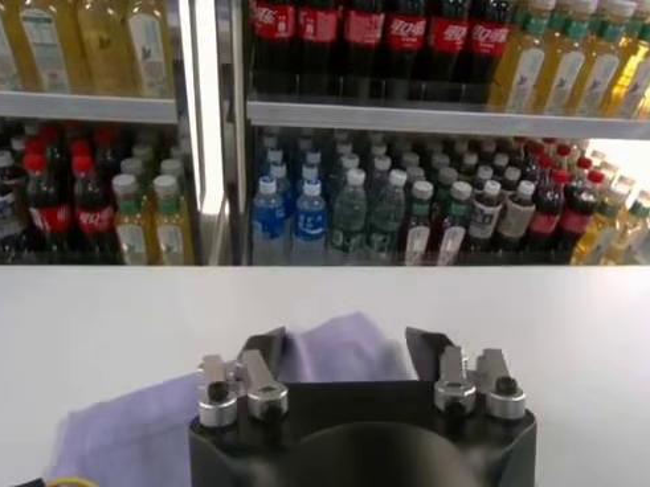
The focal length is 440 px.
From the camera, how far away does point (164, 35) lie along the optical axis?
2.179ft

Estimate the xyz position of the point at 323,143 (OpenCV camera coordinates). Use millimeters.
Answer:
(-2, -221, 976)

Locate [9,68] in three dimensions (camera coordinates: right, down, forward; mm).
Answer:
(-471, -262, 668)

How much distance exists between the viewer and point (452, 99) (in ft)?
2.555

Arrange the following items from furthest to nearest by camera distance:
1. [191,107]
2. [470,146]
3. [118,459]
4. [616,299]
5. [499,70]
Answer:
[470,146], [499,70], [191,107], [616,299], [118,459]

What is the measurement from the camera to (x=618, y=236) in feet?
3.059

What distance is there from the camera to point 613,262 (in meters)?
0.941

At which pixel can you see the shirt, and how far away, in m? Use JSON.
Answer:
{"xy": [121, 432], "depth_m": 0.178}

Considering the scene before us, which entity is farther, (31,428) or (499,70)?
(499,70)

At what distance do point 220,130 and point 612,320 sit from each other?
54.4 cm

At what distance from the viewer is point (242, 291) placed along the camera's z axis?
0.252 meters

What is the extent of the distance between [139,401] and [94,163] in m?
0.707

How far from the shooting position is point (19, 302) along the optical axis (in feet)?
0.758

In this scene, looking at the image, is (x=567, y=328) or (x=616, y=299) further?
(x=616, y=299)

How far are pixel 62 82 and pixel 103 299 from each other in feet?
1.974

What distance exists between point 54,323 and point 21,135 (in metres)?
0.877

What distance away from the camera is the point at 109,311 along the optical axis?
9.09 inches

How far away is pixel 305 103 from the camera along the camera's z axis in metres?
0.731
